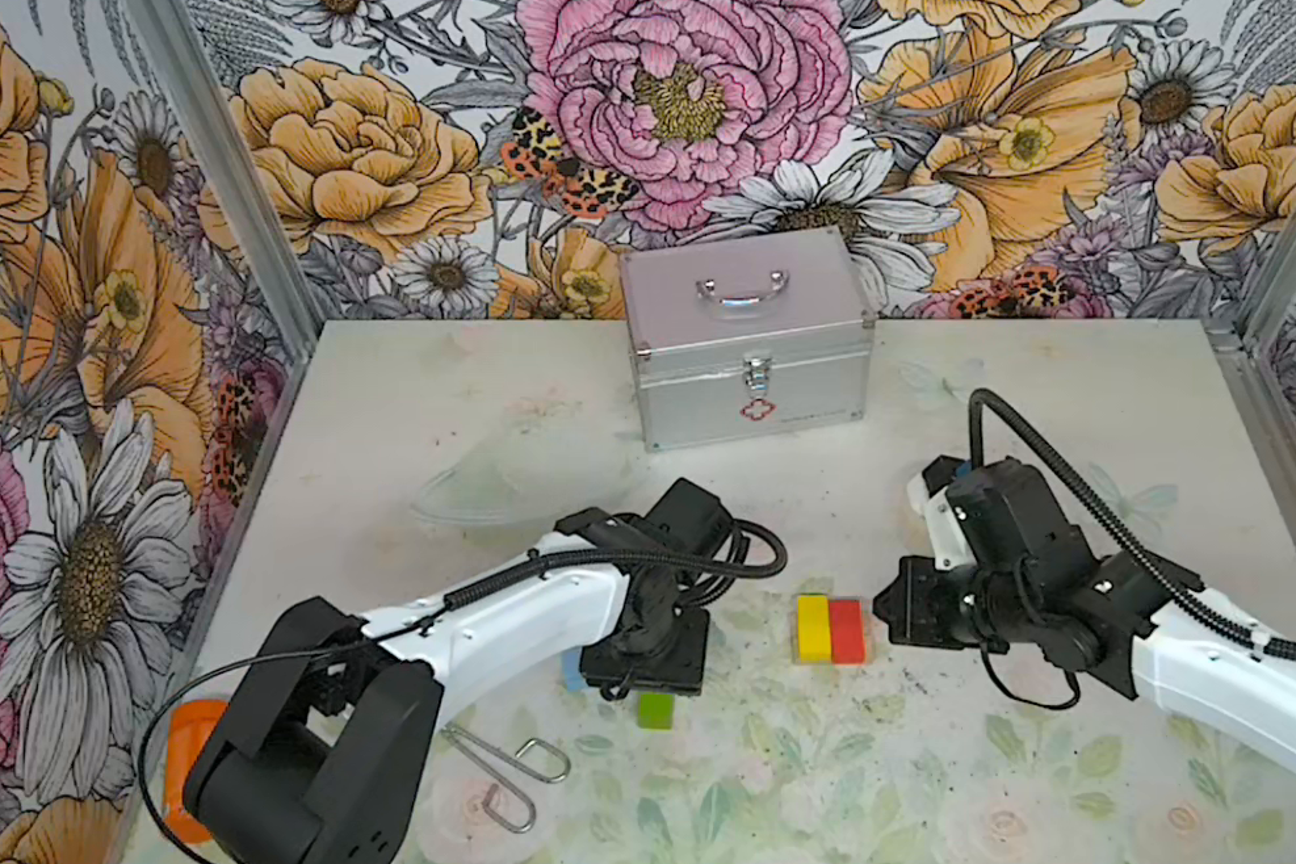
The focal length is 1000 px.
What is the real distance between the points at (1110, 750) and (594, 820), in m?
0.46
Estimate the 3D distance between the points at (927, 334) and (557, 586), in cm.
78.5
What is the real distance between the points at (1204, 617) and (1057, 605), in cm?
9.1
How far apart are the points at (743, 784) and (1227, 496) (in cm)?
61.0
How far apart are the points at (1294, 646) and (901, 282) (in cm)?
75.6
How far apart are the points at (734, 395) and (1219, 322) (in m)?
0.67
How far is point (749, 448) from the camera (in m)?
1.14
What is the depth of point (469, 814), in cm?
85.9
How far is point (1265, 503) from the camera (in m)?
1.08
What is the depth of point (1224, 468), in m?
1.11
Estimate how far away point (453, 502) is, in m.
1.08
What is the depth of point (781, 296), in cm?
104.3
